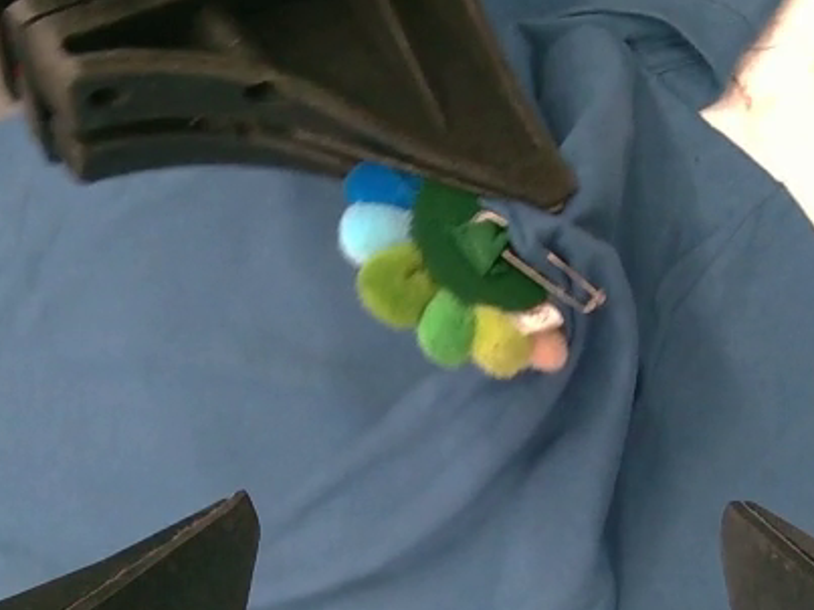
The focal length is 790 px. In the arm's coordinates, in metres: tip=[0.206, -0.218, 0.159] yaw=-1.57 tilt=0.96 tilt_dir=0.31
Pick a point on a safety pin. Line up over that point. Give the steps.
Safety pin: at (578, 279)
Spot straight below the gripper: (659, 486)
Error right in the image: about -0.002 m
Error up in the image: about 0.056 m
Image right, in the arm's axes = (cos(yaw), sin(yaw)) = (cos(-1.57), sin(-1.57)) = (0.001, -1.000)
Image up, in the arm's axes = (-sin(yaw), cos(yaw)) = (1.000, 0.001)
Move = error right * image right + error up * image up = -0.002 * (0.001, -1.000) + 0.056 * (1.000, 0.001) = (0.056, 0.002) m
New position = tip + move = (0.206, -0.218) + (0.056, 0.002) = (0.262, -0.216) m
Length of the move = sqrt(0.056^2 + 0.002^2) = 0.056 m
Lined up before the move (within 0.02 m)? 0.056 >= 0.02, so no
